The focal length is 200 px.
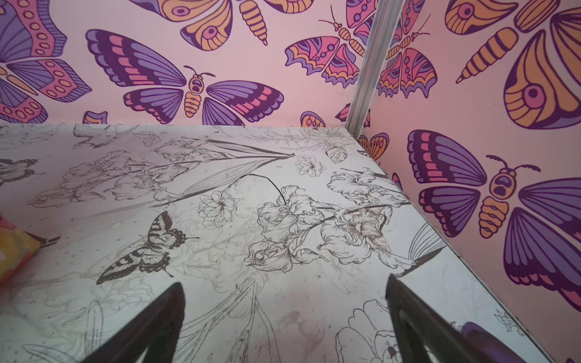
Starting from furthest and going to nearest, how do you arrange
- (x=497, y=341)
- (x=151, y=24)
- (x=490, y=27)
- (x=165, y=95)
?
(x=165, y=95)
(x=151, y=24)
(x=490, y=27)
(x=497, y=341)

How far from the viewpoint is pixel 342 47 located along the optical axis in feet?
1.521

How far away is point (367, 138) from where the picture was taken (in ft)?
1.757

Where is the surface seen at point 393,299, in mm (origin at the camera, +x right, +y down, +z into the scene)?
(47, 50, 89)

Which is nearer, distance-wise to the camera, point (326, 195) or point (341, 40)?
point (326, 195)

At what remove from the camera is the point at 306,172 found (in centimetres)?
36.1

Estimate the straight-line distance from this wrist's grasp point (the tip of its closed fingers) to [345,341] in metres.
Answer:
0.129

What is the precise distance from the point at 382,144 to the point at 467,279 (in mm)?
304

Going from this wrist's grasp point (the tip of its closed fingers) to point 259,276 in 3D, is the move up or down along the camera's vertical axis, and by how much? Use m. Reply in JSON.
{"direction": "down", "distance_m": 0.046}

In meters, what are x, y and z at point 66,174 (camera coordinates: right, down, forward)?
(-0.319, -0.004, 0.298)

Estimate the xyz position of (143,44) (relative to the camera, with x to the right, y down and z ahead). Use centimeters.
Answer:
(-27.0, -23.9, 39.3)

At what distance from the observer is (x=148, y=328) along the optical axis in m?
0.070

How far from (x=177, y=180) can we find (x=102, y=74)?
29.3 cm

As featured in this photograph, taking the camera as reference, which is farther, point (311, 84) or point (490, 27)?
point (311, 84)

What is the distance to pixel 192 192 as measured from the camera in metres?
0.296

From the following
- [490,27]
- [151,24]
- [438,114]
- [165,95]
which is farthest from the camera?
[165,95]

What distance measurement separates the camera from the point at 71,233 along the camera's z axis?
22.8cm

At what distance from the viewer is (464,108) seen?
0.982 feet

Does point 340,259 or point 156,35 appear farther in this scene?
point 156,35

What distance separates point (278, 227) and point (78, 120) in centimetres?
50.1

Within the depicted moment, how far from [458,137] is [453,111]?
40mm

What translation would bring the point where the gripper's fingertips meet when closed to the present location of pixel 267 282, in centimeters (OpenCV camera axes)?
(-1.6, 5.0, 11.5)

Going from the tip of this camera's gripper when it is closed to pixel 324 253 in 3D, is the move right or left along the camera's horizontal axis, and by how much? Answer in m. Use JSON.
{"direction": "right", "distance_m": 0.047}

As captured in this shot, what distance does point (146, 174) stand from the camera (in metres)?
0.316

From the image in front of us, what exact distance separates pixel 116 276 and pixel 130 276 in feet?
0.039

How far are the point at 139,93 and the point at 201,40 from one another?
0.565 feet

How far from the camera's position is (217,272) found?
212mm
